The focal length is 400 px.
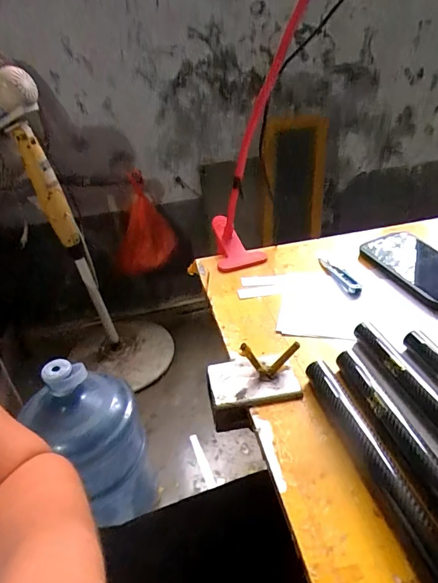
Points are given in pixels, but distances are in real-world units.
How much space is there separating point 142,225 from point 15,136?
1.763 ft

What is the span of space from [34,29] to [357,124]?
123.6 centimetres

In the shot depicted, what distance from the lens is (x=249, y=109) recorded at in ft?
4.41

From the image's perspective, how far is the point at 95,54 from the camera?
49.74 inches

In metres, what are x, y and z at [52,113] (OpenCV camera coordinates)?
(-0.555, -0.592, 1.338)

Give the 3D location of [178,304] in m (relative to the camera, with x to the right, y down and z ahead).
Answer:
(-0.168, 0.053, 1.658)

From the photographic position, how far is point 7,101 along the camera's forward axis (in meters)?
0.98

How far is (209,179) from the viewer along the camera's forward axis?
59.38 inches

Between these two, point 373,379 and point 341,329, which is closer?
point 373,379

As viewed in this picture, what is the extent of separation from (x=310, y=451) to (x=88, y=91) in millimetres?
1348

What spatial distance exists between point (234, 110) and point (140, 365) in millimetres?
953

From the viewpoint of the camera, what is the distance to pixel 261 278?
0.54 m

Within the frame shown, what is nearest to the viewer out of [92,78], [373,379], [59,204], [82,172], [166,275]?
[373,379]

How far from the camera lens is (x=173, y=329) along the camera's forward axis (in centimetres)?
168.8

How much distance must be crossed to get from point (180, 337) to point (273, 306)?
1.24 m

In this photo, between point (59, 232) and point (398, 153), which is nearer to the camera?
point (59, 232)

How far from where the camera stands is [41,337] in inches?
58.19

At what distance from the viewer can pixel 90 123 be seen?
1.34 meters

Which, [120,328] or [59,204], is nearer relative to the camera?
[59,204]

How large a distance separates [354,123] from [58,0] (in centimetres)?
115.7

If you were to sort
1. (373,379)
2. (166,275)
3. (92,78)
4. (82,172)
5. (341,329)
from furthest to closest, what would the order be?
(166,275) > (82,172) > (92,78) > (341,329) > (373,379)

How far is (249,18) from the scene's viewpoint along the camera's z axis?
1.38m

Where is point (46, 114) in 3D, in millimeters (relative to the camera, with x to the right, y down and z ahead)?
(-575, -591, 1341)
